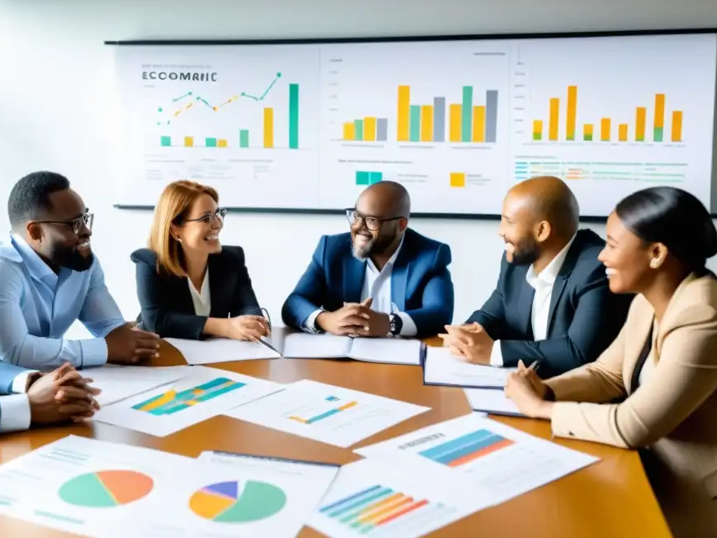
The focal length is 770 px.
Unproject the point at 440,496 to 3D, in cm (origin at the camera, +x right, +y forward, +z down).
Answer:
(15, 138, 41)

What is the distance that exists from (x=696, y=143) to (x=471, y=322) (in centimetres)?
185

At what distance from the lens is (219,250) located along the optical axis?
2.92 metres

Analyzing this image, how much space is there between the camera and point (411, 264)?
9.89 feet

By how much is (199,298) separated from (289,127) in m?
1.57

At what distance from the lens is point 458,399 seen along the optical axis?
76.8 inches

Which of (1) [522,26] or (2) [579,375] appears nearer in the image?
(2) [579,375]

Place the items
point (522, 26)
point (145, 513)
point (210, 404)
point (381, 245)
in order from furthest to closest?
point (522, 26) → point (381, 245) → point (210, 404) → point (145, 513)

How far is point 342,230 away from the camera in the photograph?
14.0 ft

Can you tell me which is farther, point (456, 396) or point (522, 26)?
point (522, 26)

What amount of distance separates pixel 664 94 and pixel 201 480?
128 inches

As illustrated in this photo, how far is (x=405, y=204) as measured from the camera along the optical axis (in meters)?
2.99

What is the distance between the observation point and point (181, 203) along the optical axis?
2.82m

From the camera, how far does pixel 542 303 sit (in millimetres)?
2618

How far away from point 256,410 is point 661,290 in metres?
1.00

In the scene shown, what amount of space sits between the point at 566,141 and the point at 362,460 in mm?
2836

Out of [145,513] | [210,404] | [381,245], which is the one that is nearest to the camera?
[145,513]

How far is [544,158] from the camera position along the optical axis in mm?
3986

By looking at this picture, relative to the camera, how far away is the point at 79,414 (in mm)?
1724

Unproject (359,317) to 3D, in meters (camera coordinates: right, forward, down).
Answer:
(0.00, 2.62, 0.17)

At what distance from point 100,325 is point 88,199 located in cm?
205

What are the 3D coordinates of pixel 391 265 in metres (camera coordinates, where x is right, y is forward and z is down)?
(0.13, 3.04, -0.01)

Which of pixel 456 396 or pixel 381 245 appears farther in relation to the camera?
pixel 381 245
